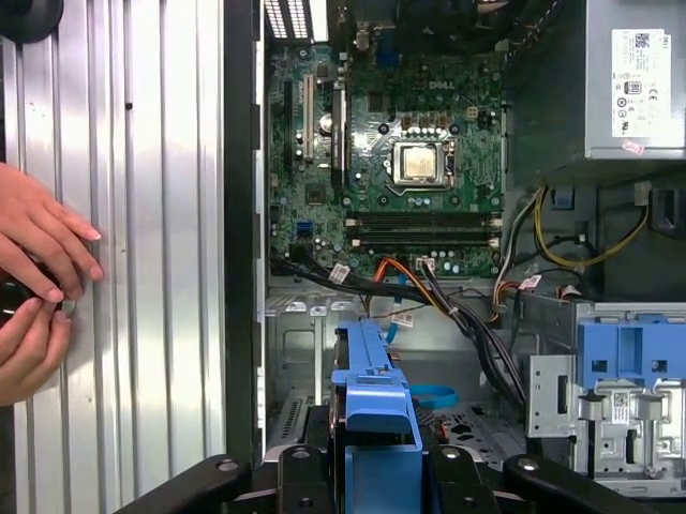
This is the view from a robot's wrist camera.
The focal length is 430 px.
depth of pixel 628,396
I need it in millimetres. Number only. 308
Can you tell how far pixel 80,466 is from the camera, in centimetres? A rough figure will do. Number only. 48
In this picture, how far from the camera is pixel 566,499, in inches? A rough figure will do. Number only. 4
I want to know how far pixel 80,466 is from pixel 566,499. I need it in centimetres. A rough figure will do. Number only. 54
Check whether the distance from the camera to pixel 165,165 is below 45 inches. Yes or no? yes
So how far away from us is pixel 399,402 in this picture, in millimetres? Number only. 123
